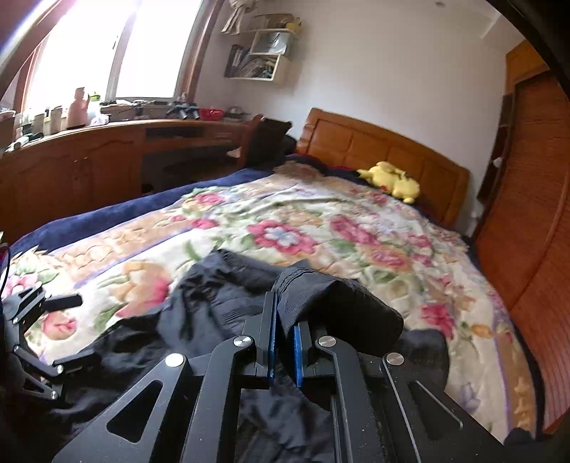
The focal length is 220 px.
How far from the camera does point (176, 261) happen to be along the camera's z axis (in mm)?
423

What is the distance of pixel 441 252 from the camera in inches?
33.12

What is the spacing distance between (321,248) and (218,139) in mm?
1378

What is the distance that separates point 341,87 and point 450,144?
102.3 cm

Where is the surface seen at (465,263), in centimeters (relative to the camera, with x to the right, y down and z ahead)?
(80.7, 6.6, 77.0)

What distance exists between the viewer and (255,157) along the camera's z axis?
51.94 inches

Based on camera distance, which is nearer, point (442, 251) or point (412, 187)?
point (442, 251)

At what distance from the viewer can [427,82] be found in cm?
117.7

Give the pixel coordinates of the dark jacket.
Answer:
[214, 313]

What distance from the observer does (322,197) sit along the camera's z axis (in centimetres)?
104.4

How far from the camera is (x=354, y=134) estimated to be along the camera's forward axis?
157.5cm

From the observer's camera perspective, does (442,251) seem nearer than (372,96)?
Yes

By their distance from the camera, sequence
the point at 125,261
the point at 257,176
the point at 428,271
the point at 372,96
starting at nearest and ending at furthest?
the point at 125,261 → the point at 428,271 → the point at 257,176 → the point at 372,96

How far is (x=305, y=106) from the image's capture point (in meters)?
1.708

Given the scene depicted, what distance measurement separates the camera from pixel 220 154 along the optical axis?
163.3cm

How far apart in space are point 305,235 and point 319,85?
5.496 ft

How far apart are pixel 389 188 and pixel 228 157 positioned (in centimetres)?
123.2

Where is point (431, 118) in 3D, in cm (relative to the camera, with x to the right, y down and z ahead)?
(118.3, -104.5, 130.3)

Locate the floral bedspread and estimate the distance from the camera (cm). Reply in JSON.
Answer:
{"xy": [285, 228], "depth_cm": 67.6}

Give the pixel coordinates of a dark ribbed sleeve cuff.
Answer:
(321,299)
